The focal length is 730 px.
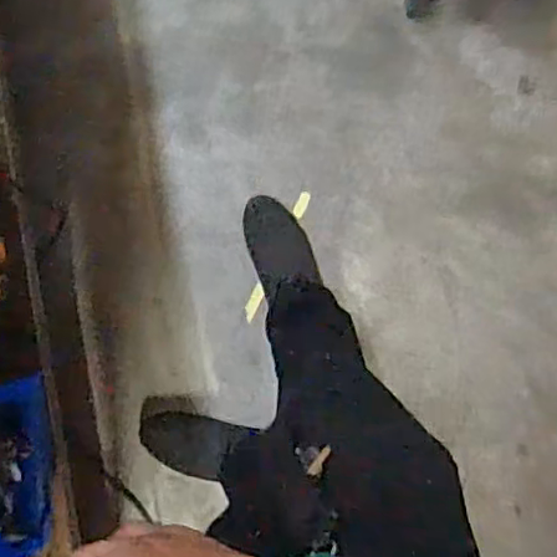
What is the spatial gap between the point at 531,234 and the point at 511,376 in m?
0.240

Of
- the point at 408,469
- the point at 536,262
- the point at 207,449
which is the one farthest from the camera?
the point at 536,262

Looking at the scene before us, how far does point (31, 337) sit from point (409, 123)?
0.688 metres

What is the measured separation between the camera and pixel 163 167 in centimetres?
115.5

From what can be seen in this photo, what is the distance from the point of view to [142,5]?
1151mm

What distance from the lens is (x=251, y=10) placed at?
116.0 centimetres

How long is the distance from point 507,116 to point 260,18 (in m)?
0.462

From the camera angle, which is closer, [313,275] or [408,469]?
[408,469]

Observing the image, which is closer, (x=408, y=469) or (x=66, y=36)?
(x=408, y=469)

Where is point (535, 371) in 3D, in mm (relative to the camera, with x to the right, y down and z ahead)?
(420, 147, 1272)

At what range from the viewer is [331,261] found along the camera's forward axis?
1.215 metres

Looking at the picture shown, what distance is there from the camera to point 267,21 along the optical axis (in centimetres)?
115.8

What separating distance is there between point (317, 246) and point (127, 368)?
1.203ft

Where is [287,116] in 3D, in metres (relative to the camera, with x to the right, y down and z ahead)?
(0.015, -0.268, 1.181)

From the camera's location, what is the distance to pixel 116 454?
3.885ft

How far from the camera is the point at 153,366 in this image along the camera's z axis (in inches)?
46.60

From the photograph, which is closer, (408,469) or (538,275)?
(408,469)

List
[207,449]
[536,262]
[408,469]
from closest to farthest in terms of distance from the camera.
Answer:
1. [408,469]
2. [207,449]
3. [536,262]

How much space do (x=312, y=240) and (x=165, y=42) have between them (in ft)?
1.342

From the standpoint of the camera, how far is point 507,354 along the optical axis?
1.266 metres

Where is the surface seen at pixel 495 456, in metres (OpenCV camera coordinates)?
(0.349, 0.284, 1.266)

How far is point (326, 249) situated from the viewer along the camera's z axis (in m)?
1.214

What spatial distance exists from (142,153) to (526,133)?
25.81 inches
